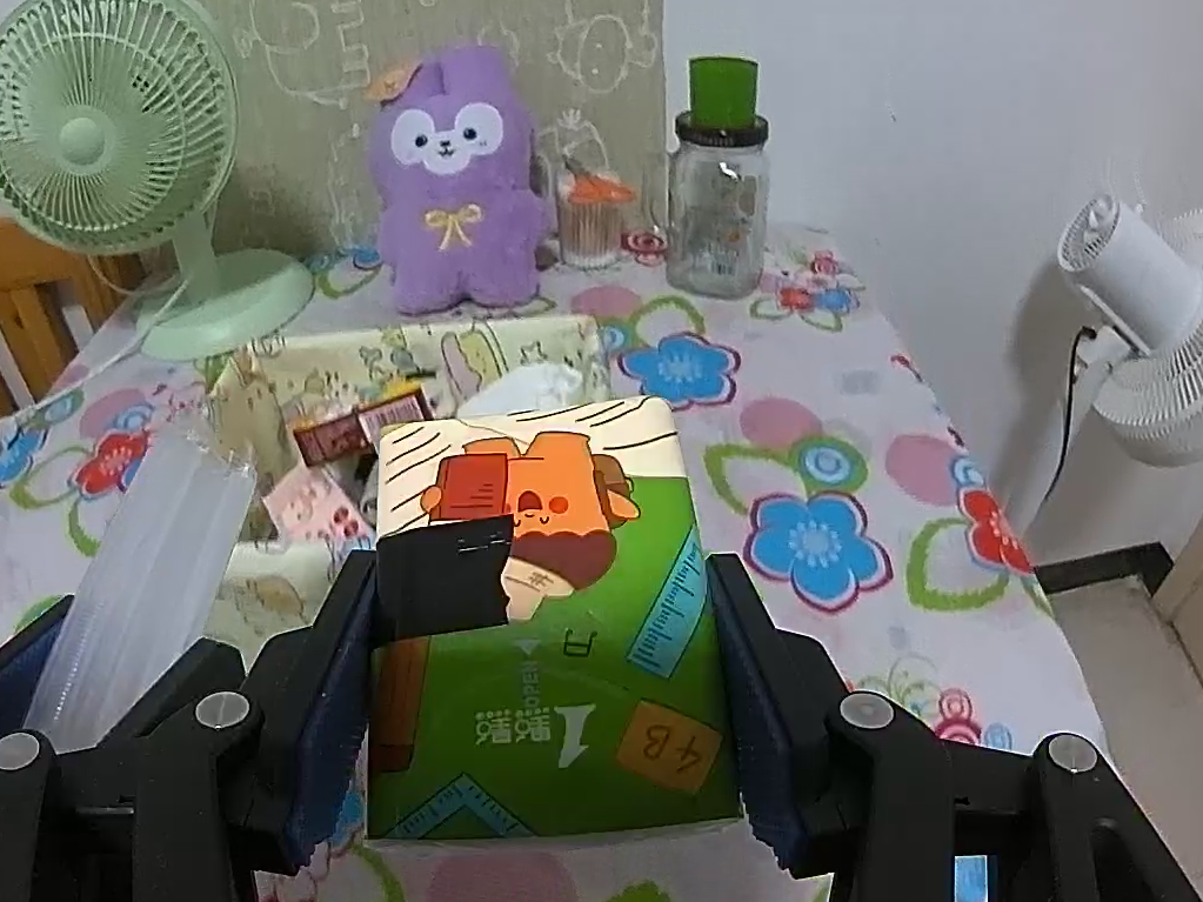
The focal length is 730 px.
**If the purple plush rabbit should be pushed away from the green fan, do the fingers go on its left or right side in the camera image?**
Left

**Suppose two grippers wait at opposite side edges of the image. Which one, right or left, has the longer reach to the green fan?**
Right

